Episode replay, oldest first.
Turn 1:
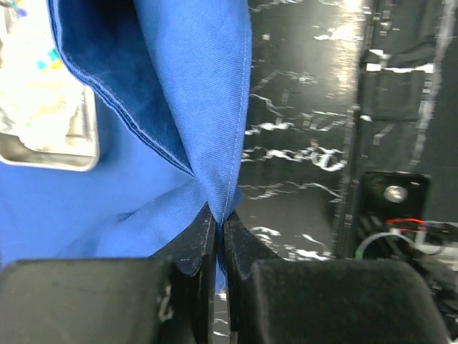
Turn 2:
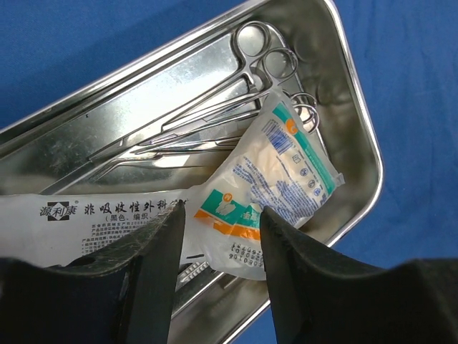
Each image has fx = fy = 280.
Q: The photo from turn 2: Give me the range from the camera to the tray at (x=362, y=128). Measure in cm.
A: 19cm.
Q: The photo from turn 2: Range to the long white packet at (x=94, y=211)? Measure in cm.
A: 15cm.
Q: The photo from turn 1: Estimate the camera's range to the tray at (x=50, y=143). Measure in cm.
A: 38cm.
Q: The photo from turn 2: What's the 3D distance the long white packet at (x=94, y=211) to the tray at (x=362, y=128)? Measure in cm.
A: 18cm.
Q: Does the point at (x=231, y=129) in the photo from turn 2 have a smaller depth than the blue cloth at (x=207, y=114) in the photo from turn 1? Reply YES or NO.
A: NO.
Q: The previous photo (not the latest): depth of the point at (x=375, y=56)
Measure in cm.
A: 29cm.
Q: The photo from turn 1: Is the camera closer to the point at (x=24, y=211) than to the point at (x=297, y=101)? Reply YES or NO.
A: NO.
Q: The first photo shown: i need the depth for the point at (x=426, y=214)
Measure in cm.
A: 32cm.
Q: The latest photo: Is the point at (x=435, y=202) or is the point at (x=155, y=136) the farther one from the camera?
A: The point at (x=435, y=202).
